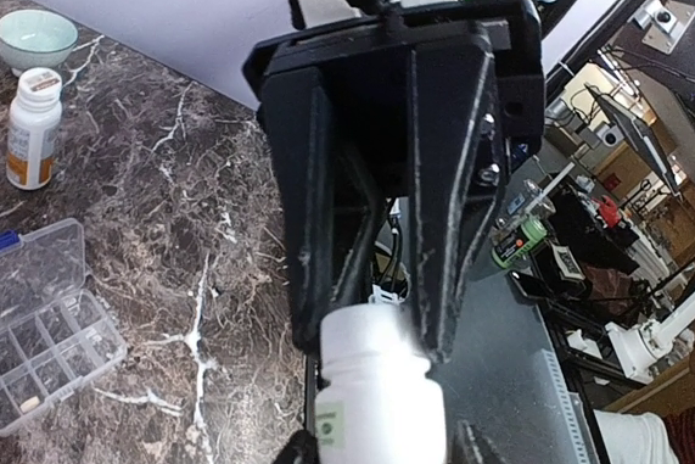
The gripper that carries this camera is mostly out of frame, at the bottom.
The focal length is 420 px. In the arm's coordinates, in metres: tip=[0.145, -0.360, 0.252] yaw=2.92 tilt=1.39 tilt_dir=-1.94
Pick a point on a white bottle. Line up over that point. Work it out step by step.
White bottle: pixel (371, 412)
Going straight down, the gripper lands at: (389, 445)
Offset right in the image: about -0.017 m
Offset up in the image: about -0.002 m
Image right, in the arm's axes = (cos(yaw), sin(yaw)) = (cos(2.92), sin(2.92)) = (-0.976, 0.220)
Image up, in the arm's axes = (-sin(yaw), cos(yaw)) = (-0.220, -0.976)
Move = offset right * image right + offset up * image up = -0.017 * (-0.976, 0.220) + (-0.002) * (-0.220, -0.976) = (0.017, -0.002) m
New position = tip + move = (0.145, -0.360) + (0.017, -0.002) = (0.162, -0.362) m
Distance to move = sqrt(0.017^2 + (-0.002)^2) = 0.017 m
Already lined up (within 0.02 m)? 0.017 < 0.02, so yes
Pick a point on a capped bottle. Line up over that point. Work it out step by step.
Capped bottle: pixel (33, 127)
Going straight down, the gripper lands at: (389, 445)
Offset right in the image: about -0.240 m
Offset up in the image: about 0.213 m
Image right, in the arm's axes = (cos(yaw), sin(yaw)) = (cos(2.92), sin(2.92)) = (-0.976, 0.220)
Image up, in the arm's axes = (-sin(yaw), cos(yaw)) = (-0.220, -0.976)
Move = offset right * image right + offset up * image up = -0.240 * (-0.976, 0.220) + 0.213 * (-0.220, -0.976) = (0.187, -0.261) m
New position = tip + move = (0.145, -0.360) + (0.187, -0.261) = (0.332, -0.621) m
Distance to move = sqrt(0.187^2 + (-0.261)^2) = 0.321 m
Already lined up (within 0.02 m)? 0.321 >= 0.02, so no
